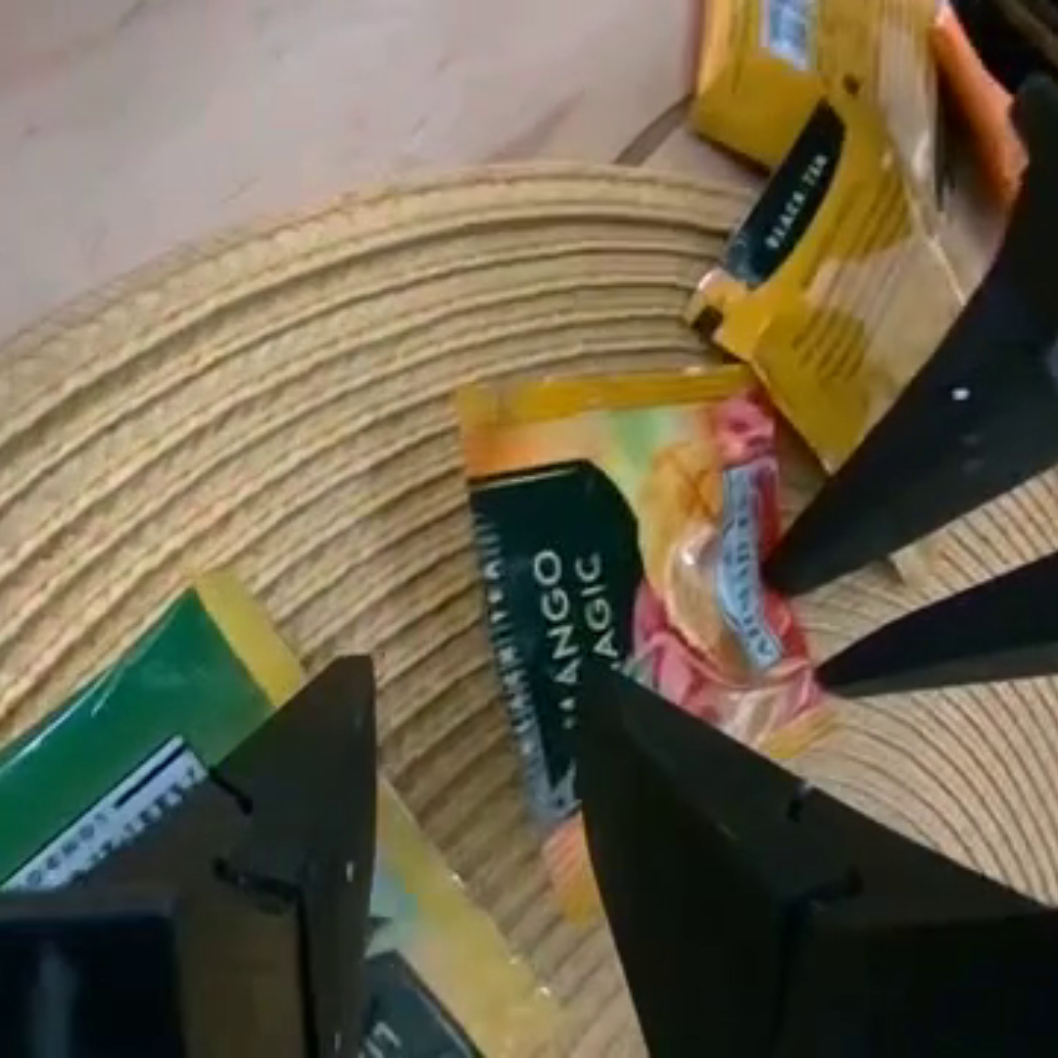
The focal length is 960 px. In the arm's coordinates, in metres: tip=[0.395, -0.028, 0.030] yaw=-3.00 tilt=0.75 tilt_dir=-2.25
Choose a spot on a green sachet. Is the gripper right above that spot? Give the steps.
Green sachet: pixel (89, 794)
Where the gripper would land: (414, 700)
Error right in the picture ≈ -0.041 m
Error up in the picture ≈ -0.009 m
Picture right, in the arm's axes = (cos(yaw), sin(yaw)) = (cos(-3.00), sin(-3.00)) = (-0.990, -0.141)
Picture up, in the arm's axes = (-sin(yaw), cos(yaw)) = (0.141, -0.990)
Move = error right × picture right + error up × picture up = -0.041 × (-0.990, -0.141) + (-0.009) × (0.141, -0.990) = (0.039, 0.015) m
Goal = tip + move = (0.395, -0.028) + (0.039, 0.015) = (0.434, -0.013) m
Distance to move = √(0.039² + 0.015²) = 0.042 m
Lined up (within 0.02 m)? 0.042 ≥ 0.02, so no
